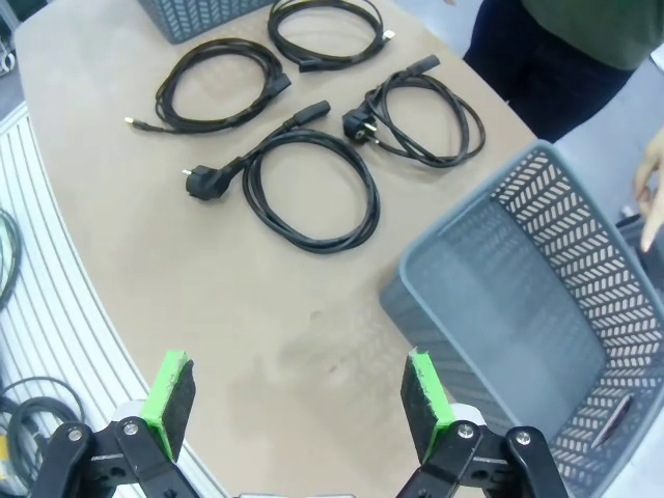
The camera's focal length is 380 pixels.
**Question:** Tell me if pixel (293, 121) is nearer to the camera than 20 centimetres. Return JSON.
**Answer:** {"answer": false}

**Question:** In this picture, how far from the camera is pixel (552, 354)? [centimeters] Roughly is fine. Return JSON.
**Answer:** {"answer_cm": 39}

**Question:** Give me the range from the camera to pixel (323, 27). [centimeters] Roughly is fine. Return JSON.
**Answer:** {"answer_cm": 49}

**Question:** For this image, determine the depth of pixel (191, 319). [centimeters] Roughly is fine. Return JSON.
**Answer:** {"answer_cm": 37}

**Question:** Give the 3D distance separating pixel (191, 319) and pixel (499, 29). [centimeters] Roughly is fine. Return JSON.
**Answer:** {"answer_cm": 84}

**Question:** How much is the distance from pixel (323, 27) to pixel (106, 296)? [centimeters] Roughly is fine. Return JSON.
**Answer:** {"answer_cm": 47}

